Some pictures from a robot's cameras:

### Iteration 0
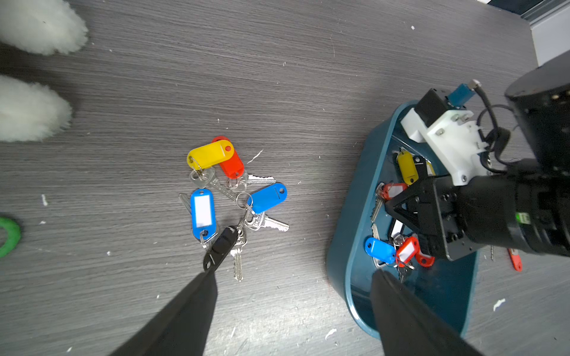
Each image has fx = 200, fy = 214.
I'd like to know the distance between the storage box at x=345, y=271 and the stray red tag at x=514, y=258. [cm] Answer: about 38.5 cm
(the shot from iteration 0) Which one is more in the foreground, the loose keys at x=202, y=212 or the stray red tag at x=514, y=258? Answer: the loose keys

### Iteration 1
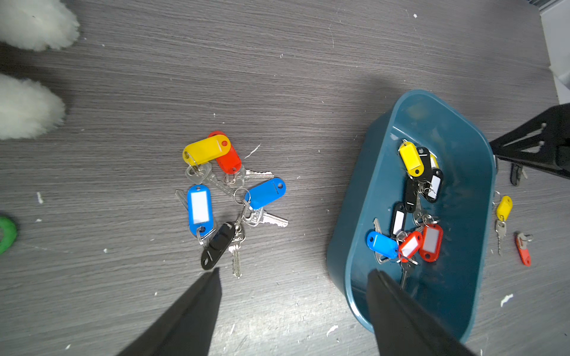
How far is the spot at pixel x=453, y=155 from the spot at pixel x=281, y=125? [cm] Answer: about 24.5 cm
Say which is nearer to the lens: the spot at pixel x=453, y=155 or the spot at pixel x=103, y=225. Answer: the spot at pixel x=103, y=225
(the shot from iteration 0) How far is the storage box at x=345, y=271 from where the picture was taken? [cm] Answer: about 18.2 cm
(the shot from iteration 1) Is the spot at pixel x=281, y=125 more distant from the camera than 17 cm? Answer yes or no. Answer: yes
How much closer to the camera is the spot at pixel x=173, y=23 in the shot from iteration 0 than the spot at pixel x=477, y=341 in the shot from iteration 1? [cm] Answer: 5.9 cm
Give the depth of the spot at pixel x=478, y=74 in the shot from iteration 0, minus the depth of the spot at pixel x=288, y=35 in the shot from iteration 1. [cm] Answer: 13.8 cm
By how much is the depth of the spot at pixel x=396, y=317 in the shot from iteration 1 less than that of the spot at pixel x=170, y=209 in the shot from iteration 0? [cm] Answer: 13.1 cm
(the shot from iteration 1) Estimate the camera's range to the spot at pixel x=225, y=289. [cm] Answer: about 20.4 cm
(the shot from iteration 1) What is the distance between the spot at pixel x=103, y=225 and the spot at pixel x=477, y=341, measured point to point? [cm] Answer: about 49.0 cm
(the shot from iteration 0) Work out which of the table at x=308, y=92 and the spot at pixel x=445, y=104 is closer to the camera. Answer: the spot at pixel x=445, y=104
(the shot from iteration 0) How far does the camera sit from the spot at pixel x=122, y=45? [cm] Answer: about 20.9 cm
